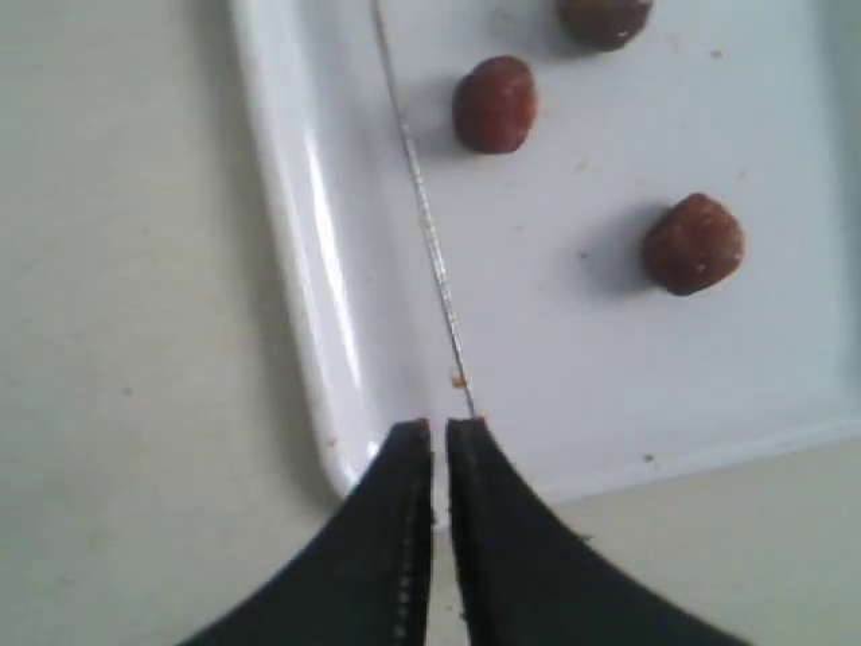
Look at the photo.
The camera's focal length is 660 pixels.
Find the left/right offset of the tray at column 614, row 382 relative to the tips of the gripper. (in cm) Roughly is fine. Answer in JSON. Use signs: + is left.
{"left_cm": -6}

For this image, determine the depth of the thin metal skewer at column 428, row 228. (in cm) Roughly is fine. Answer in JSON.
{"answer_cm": 21}

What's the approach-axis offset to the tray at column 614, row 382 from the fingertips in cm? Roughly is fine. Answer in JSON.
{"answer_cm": 9}

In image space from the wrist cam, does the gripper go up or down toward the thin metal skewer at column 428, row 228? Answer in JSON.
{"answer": "up"}

